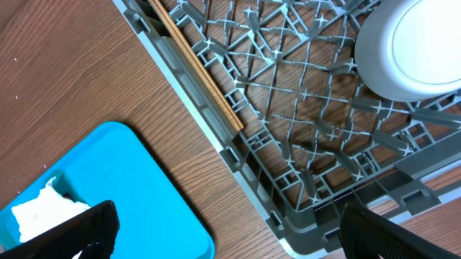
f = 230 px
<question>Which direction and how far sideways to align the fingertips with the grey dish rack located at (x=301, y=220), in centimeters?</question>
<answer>Right by 10.0 cm</answer>
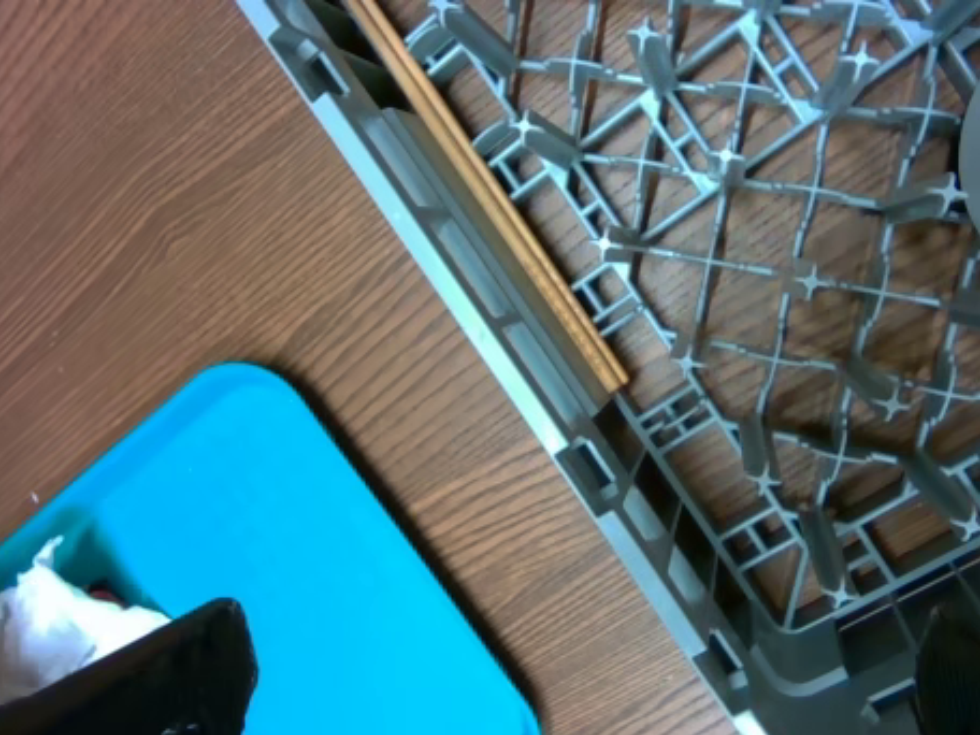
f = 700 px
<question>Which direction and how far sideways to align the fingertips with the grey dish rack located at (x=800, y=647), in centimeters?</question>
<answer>Right by 10.3 cm</answer>
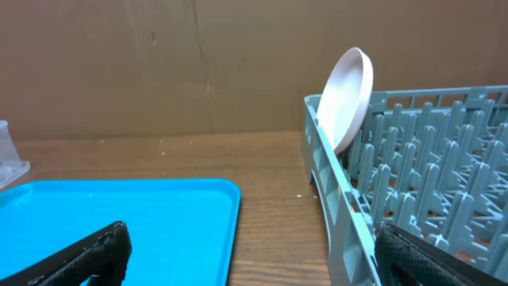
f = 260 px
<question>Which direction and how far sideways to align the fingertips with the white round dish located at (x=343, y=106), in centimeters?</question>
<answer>Right by 16.1 cm</answer>
